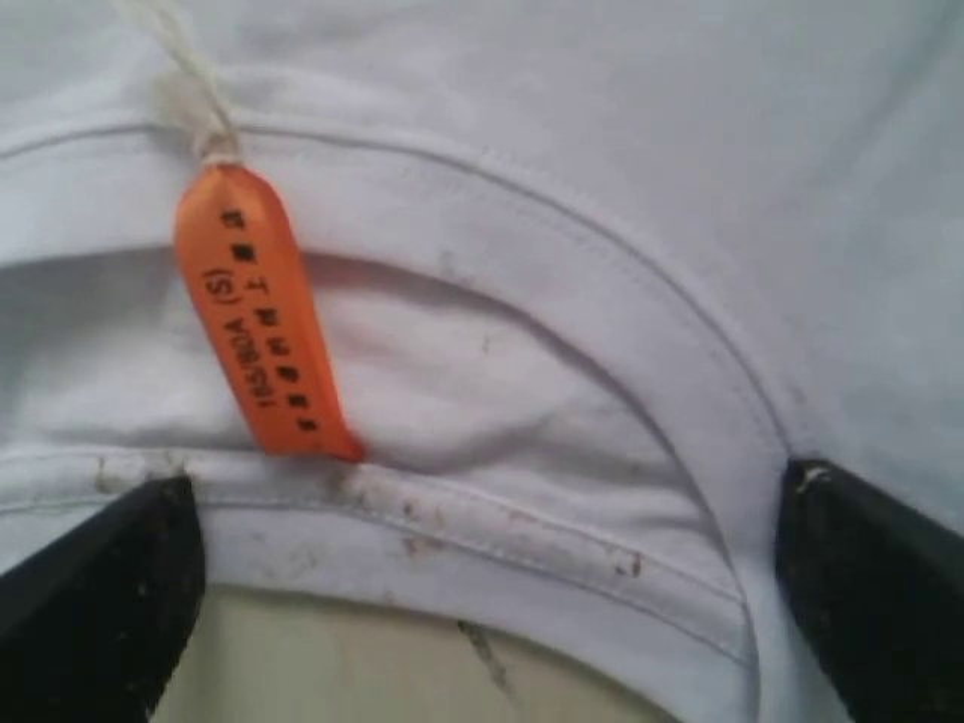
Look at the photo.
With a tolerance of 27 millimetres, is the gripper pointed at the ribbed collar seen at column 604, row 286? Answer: no
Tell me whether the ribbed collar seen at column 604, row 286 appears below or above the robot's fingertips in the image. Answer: The ribbed collar seen at column 604, row 286 appears above the robot's fingertips in the image.
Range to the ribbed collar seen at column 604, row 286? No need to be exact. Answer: In this image, the depth of the ribbed collar seen at column 604, row 286 is roughly 108 millimetres.
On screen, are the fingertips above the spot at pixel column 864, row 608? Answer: Yes.
